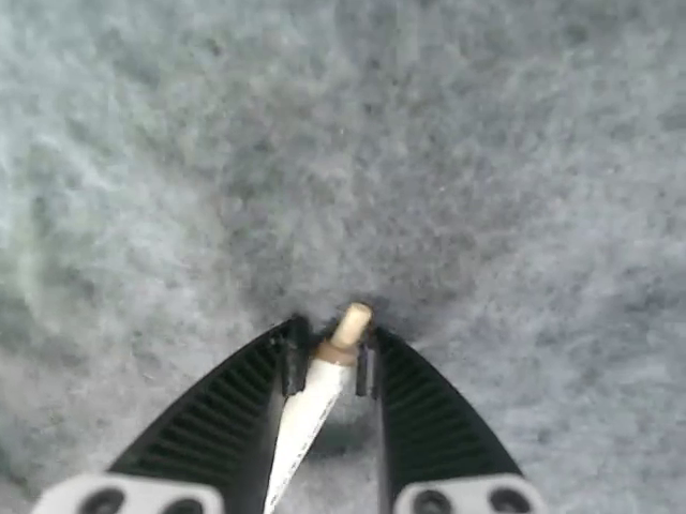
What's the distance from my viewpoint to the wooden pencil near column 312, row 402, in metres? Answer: 0.113 metres
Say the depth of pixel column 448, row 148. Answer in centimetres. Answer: 10.1 centimetres
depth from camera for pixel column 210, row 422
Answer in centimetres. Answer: 9.3 centimetres
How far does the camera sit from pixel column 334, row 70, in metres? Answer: 0.094 metres
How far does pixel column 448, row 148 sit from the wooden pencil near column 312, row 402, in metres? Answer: 0.065 metres
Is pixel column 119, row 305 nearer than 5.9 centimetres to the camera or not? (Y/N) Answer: N
